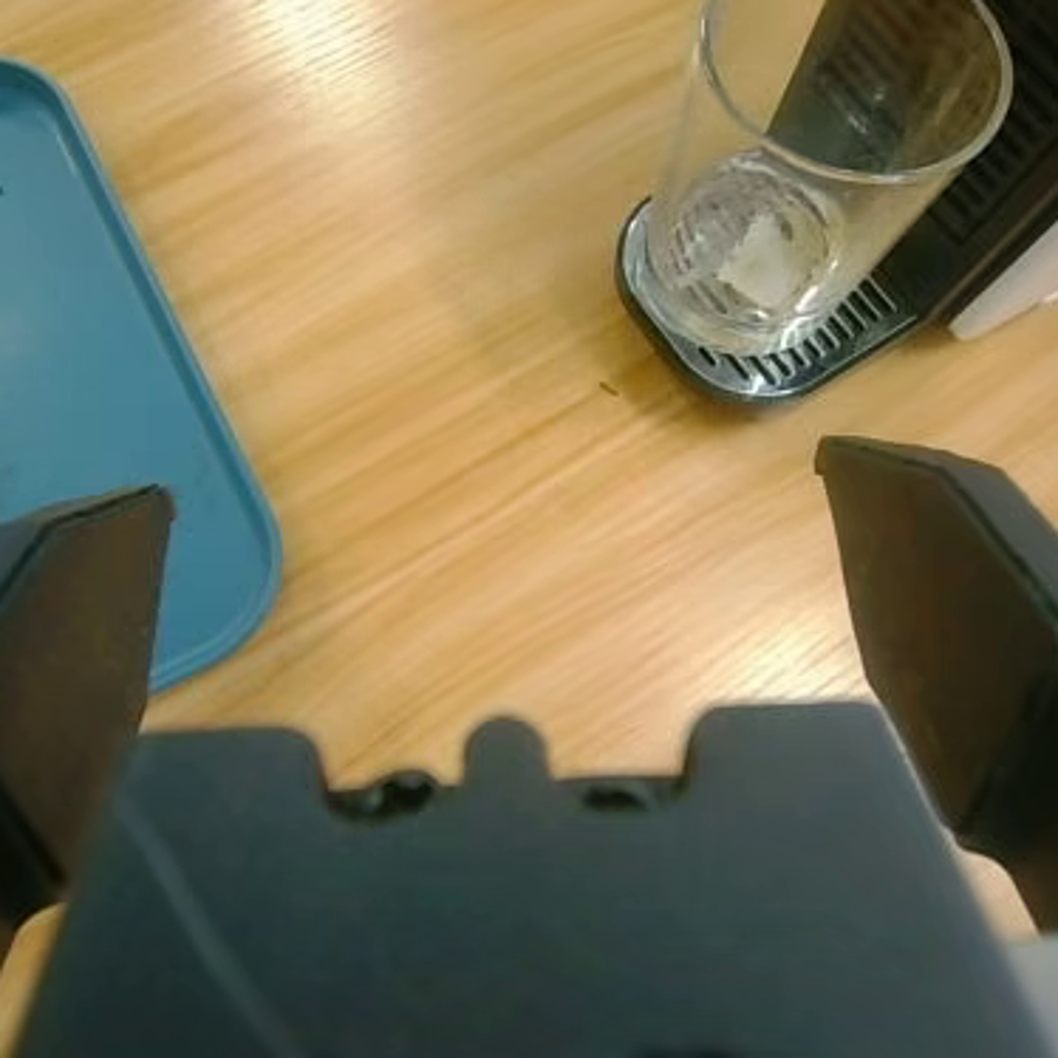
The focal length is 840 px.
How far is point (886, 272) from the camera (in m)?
0.27
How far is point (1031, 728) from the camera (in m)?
0.08
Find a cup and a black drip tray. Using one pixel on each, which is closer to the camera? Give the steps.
Cup: pixel (850, 69), depth ≈ 23.5 cm
Black drip tray: pixel (869, 318), depth ≈ 27.0 cm
Comparison: 23.5 < 27.0
Answer: cup
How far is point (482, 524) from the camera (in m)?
0.27
